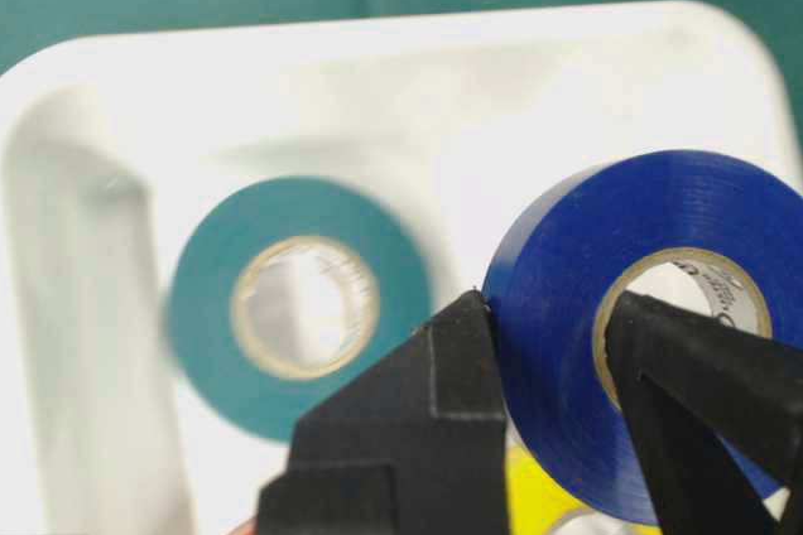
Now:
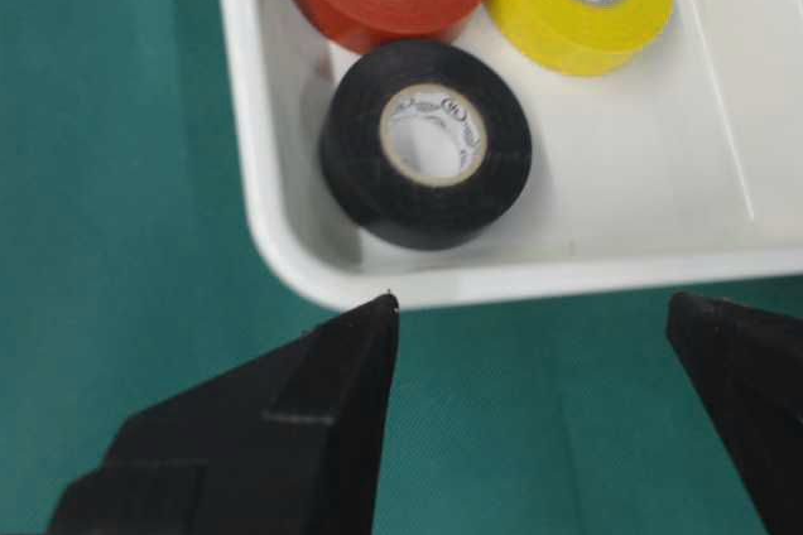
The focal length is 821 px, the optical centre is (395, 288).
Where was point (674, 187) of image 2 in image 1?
out of view
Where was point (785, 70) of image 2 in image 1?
out of view
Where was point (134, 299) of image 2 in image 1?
out of view
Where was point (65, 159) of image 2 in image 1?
out of view
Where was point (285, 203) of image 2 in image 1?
out of view
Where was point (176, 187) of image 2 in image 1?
out of view
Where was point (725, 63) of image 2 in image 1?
out of view
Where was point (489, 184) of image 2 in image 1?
out of view
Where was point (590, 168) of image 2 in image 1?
out of view
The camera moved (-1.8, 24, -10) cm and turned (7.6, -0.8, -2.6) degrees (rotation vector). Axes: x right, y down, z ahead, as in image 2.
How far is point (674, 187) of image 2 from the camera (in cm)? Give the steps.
Same point in image 1: out of view, so can't triangulate
Depth ≈ 31.8 cm
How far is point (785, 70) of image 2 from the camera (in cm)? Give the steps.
Same point in image 1: out of view, so can't triangulate
Depth ≈ 31.5 cm
